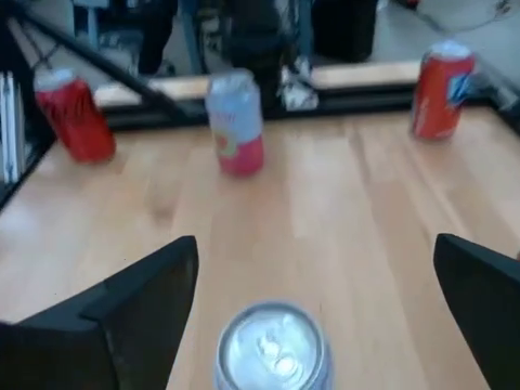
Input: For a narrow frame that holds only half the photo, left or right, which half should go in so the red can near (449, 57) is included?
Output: right
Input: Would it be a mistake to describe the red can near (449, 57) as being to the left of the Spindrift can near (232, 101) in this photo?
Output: yes
